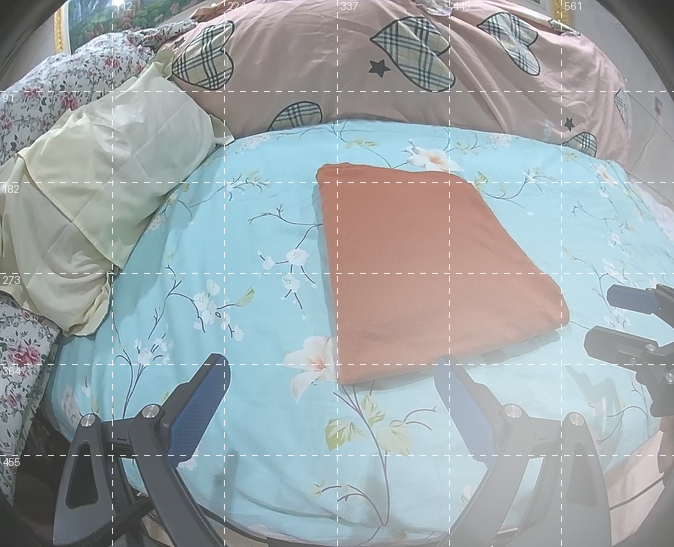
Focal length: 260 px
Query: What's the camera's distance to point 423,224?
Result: It's roughly 28.0 cm from the lens.
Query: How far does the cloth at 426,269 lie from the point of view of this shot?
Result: Roughly 23.9 cm.
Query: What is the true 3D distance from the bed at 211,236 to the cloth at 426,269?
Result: Roughly 29.8 cm in a straight line.
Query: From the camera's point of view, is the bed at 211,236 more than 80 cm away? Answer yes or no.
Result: No.
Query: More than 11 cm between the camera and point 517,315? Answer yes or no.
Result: Yes.
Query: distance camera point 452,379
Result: Maybe 9.4 cm.
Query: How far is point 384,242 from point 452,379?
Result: Roughly 19.1 cm in a straight line.
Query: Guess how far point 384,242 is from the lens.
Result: The camera is 26.6 cm from point 384,242.
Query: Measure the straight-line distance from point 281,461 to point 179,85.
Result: About 78.0 cm.
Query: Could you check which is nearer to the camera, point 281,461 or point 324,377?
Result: Point 281,461, by the look of it.
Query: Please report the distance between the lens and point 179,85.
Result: 43.2 cm.
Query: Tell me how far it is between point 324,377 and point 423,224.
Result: Around 19.6 cm.
